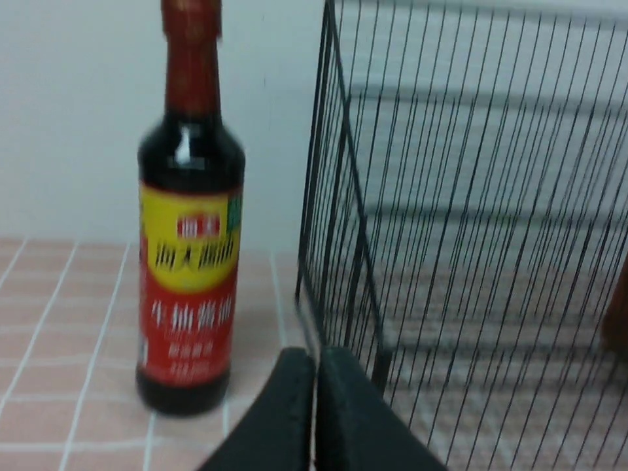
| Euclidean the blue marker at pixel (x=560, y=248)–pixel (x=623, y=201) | blue marker not visible |
| the soy-sauce bottle distance from viewpoint | 33 cm |
